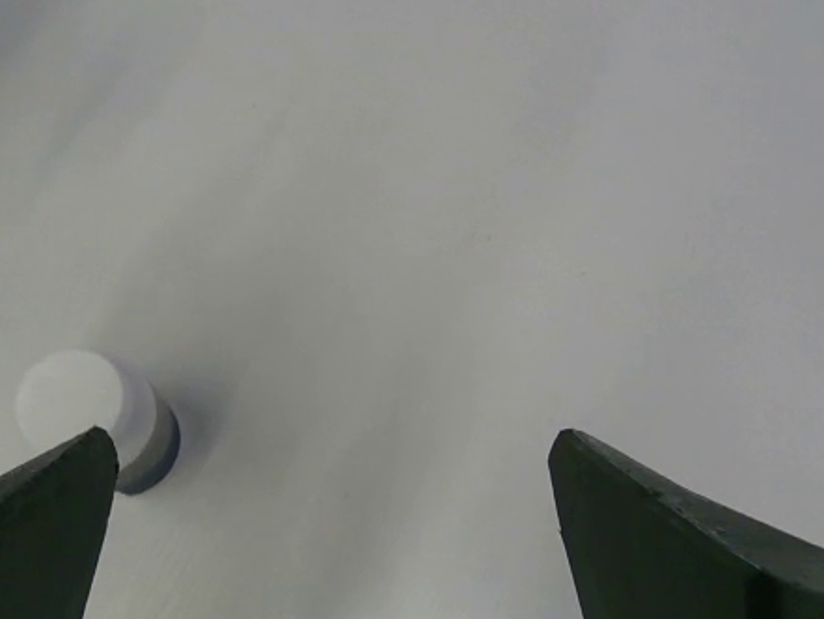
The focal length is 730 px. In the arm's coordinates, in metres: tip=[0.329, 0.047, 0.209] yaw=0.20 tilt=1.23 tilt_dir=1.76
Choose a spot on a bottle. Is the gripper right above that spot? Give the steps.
Bottle: at (88, 407)
Spot straight below the gripper: (315, 545)
Offset right in the picture ≈ -0.084 m
Offset up in the picture ≈ 0.038 m
Picture right, in the arm's axes = (cos(yaw), sin(yaw)) = (cos(0.20), sin(0.20)) = (0.980, 0.199)
Picture up, in the arm's axes = (-sin(yaw), cos(yaw)) = (-0.199, 0.980)
Move = offset right * picture right + offset up * picture up = -0.084 * (0.980, 0.199) + 0.038 * (-0.199, 0.980) = (-0.090, 0.021) m
Goal = tip + move = (0.329, 0.047) + (-0.090, 0.021) = (0.239, 0.068) m
Distance to move = sqrt((-0.090)^2 + 0.021^2) = 0.092 m
Lined up (within 0.02 m)? 0.092 >= 0.02, so no
